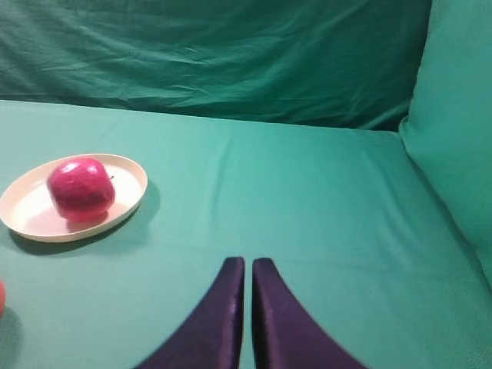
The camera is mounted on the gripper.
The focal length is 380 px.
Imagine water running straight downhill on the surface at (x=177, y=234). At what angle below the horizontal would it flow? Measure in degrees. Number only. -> 0
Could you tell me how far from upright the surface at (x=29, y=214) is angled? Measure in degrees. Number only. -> 89
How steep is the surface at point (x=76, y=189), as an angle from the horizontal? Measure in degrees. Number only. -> 61
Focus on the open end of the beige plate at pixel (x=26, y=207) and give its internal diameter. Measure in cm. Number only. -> 17.7
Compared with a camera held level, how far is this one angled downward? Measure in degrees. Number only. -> 36
